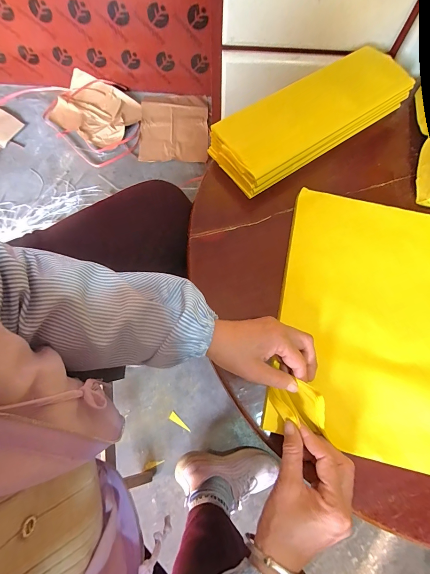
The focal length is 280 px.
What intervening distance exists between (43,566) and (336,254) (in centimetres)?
43.5

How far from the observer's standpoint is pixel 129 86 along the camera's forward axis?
1253 mm

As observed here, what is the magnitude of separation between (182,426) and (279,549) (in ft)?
1.938

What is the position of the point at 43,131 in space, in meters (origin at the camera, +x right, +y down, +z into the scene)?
(-0.712, -0.645, 1.169)

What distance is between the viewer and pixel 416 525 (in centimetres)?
31.9

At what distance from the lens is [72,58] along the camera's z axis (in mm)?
1135

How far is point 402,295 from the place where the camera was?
39.3 cm

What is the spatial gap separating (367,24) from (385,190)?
0.326m

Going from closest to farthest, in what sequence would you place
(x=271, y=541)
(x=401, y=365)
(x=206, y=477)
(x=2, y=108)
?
(x=271, y=541) → (x=401, y=365) → (x=206, y=477) → (x=2, y=108)

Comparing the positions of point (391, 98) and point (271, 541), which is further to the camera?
point (391, 98)

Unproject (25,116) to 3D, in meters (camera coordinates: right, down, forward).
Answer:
(-0.804, -0.723, 1.195)

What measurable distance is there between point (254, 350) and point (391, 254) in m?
0.266

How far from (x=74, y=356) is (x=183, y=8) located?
1.193 m

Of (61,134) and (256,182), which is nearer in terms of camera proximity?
(256,182)

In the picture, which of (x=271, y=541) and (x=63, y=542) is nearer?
(x=63, y=542)

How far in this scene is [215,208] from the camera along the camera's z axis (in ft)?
1.488

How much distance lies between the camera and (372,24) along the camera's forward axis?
520mm

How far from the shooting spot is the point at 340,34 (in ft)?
1.751

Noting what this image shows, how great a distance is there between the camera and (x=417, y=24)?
1.712 feet

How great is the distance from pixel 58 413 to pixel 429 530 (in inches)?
16.30

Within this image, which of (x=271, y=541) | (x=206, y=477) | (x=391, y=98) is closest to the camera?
(x=271, y=541)

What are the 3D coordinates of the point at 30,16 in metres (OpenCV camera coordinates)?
(-0.661, -0.968, 1.009)

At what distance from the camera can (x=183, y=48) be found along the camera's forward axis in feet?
3.520
